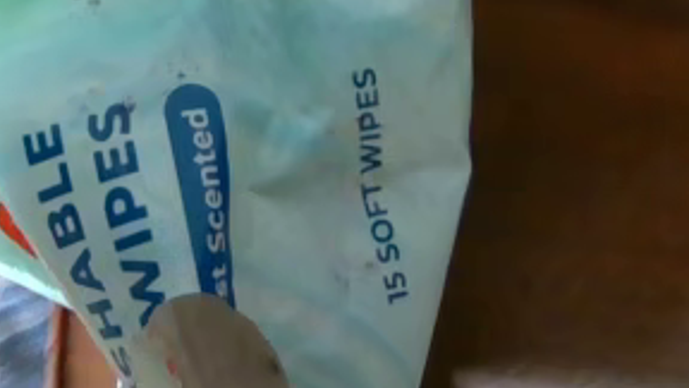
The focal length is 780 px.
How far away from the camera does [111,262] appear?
2.80 inches

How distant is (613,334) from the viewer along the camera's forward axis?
96mm

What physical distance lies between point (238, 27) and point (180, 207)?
1.8 centimetres

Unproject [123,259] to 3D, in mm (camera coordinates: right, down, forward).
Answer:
(-21, 6, 71)

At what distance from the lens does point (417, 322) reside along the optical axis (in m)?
0.08

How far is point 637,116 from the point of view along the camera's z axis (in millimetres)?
88

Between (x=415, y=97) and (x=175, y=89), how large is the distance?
23 millimetres

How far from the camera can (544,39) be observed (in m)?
0.09

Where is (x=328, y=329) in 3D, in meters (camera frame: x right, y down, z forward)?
(-0.002, 0.013, 0.074)

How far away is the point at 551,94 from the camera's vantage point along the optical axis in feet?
0.30

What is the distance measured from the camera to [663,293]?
0.09 metres

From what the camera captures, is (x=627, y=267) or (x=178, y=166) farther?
(x=627, y=267)

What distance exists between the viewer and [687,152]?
0.09m

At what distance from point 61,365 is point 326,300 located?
0.07m

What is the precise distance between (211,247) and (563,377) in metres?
0.05

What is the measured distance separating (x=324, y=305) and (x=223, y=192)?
0.01 m

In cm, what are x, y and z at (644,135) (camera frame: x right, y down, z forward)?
(3.3, -0.7, 8.9)

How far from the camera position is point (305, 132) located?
0.242 feet
